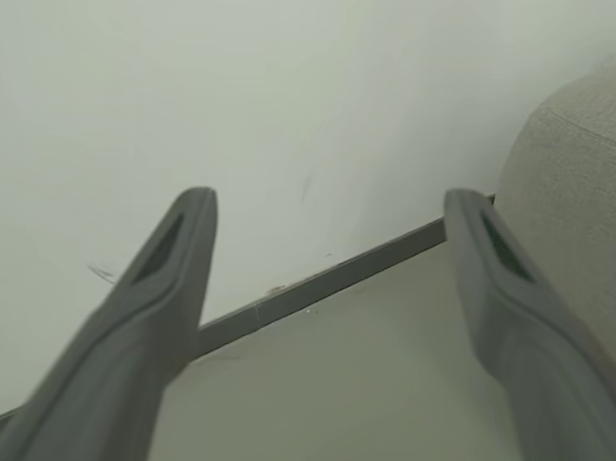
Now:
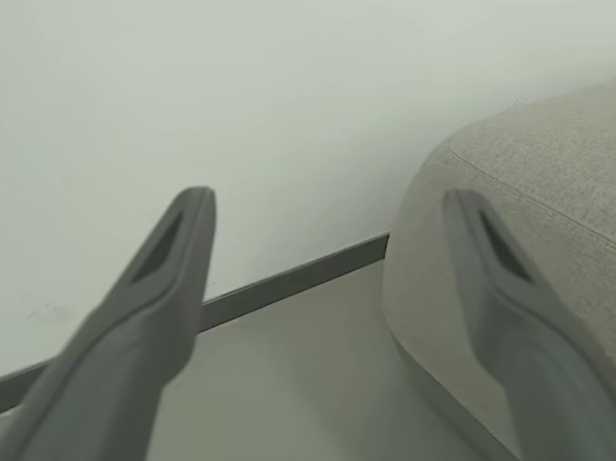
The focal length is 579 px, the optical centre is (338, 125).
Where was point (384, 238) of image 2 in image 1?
[487, 202]
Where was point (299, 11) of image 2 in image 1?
out of view
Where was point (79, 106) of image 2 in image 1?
[204, 102]
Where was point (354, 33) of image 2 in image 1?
[443, 7]
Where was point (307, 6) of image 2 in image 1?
out of view
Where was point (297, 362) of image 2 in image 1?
[417, 321]
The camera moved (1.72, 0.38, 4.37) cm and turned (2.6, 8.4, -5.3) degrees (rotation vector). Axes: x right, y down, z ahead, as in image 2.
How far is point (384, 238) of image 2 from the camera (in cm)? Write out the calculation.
Match in image 1: (487, 202)
Lens distortion: small
Corrected for the turn = (487, 202) rotated by (-2.6, -8.4, 5.3) degrees = (391, 236)
Disparity in x = 391 - 384 = 7 px, too small to triangulate
Depth by eye ~ 90.8 cm
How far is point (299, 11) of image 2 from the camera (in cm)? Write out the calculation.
Match in image 1: out of view, so can't triangulate
Depth by eye ~ 66.5 cm
